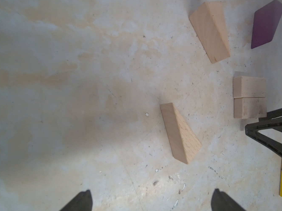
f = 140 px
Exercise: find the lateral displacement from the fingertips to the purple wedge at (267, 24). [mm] Maybe 177 mm to the right.
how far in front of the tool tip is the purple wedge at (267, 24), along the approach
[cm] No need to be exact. 18 cm from the fingertips.
